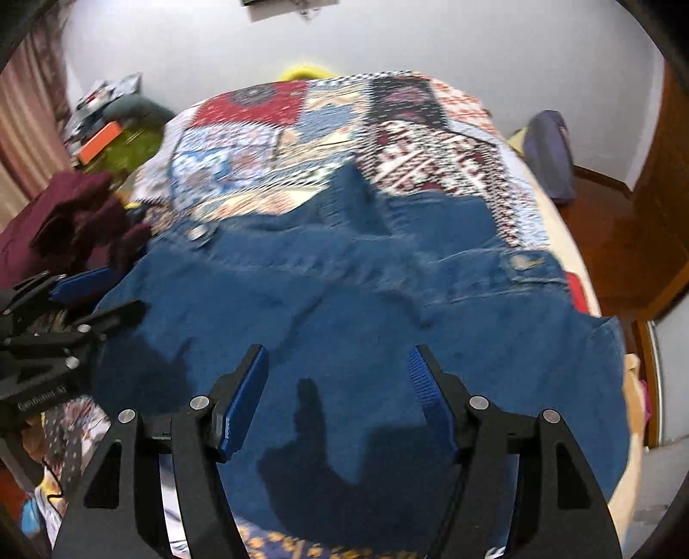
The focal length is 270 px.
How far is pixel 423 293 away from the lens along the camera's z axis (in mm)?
180

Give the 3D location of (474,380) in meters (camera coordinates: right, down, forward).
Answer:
(0.095, 0.065, 0.156)

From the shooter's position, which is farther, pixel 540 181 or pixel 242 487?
pixel 540 181

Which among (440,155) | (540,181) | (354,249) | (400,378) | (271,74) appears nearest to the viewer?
(400,378)

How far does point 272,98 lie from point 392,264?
523mm

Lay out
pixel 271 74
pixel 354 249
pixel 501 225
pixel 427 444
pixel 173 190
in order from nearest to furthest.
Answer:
1. pixel 427 444
2. pixel 354 249
3. pixel 501 225
4. pixel 173 190
5. pixel 271 74

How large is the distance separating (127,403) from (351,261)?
0.728 ft

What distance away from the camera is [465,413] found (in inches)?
2.60

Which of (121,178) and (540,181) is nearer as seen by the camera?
(540,181)

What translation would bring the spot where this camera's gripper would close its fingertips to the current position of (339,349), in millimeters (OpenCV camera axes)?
(1, 7, 47)

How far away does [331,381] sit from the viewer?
6.43 inches

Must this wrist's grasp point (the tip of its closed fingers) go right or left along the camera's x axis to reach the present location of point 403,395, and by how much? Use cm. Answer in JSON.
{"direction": "right", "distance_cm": 4.1}

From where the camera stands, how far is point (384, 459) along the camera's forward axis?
12.6 cm

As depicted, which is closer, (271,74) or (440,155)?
(440,155)

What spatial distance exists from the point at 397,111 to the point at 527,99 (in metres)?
1.12

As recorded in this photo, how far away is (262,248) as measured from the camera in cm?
21.6

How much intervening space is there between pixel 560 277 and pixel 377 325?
170mm

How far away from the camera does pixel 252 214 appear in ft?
0.84

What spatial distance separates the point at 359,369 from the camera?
0.545 ft

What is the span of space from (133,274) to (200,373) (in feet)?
0.48

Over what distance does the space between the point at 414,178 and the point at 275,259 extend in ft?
0.77

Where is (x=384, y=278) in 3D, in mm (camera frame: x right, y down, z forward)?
(35, -5, 191)

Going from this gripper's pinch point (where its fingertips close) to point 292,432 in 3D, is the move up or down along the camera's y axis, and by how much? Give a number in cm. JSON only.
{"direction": "down", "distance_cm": 5.6}

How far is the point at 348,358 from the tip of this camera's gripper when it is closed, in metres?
0.04

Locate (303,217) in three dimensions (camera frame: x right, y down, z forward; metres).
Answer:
(-0.028, -0.059, 0.229)

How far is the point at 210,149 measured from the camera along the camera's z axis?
0.42m

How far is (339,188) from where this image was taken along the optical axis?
22.8 centimetres
